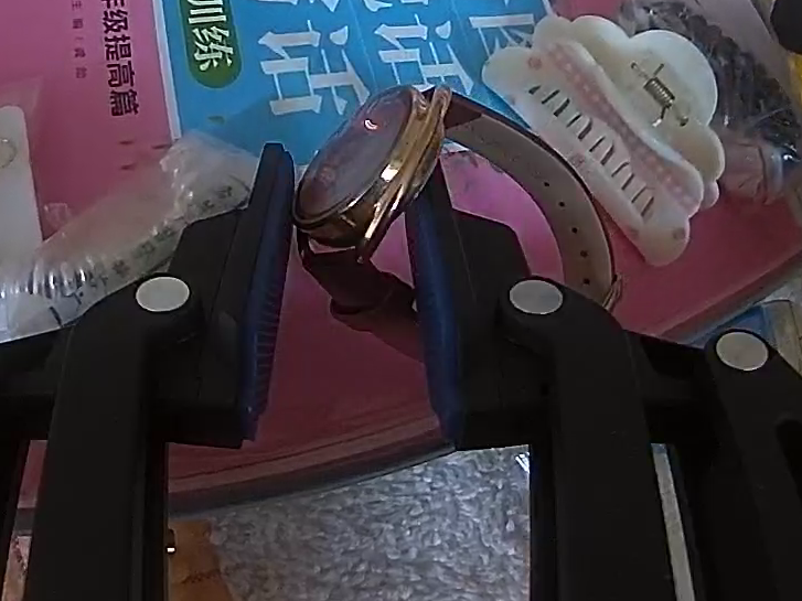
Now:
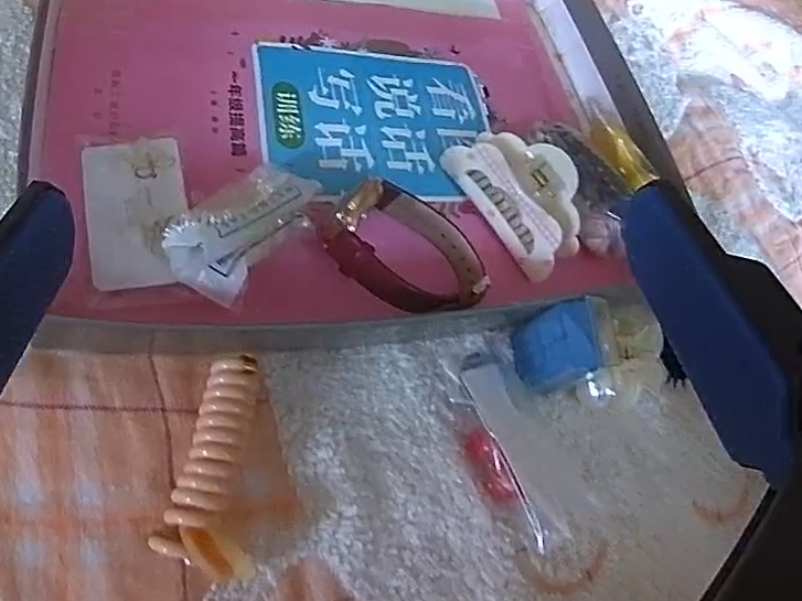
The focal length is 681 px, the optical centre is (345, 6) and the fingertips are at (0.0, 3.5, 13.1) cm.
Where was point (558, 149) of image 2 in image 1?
[677, 36]
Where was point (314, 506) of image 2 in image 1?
out of view
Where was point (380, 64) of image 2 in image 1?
out of view
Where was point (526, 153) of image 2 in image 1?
[629, 49]
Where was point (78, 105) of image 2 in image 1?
out of view
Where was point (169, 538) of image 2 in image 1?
out of view
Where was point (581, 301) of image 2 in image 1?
[758, 315]
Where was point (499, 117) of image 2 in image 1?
out of view
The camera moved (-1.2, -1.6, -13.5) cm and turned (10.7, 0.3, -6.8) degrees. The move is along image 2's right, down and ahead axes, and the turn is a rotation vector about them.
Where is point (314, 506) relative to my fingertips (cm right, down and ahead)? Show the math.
In image 1: out of view, so can't triangulate
Depth by eye ≈ 18.4 cm
Right of the camera ≈ -1.0 cm
Down from the camera ≈ 16.9 cm
From the fingertips = (right, down, depth) - fingertips = (-1.0, 16.9, 18.4) - (0.0, 3.5, 13.1) = (-1.0, 13.4, 5.3) cm
Would closing now pinch that exact spot? no
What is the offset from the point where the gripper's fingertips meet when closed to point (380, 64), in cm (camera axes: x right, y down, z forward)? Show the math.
In image 1: out of view, so can't triangulate
Depth by eye ≈ 34.4 cm
Right of the camera = (x - centre x) · depth / focal length = (380 - 345) · 34.4 / 681 = 1.8 cm
Down from the camera = (y - centre y) · depth / focal length = (64 - 6) · 34.4 / 681 = 2.9 cm
From the fingertips = (right, down, depth) - fingertips = (1.8, 2.9, 34.4) - (0.0, 3.5, 13.1) = (1.8, -0.6, 21.3) cm
Would closing now pinch that exact spot? no
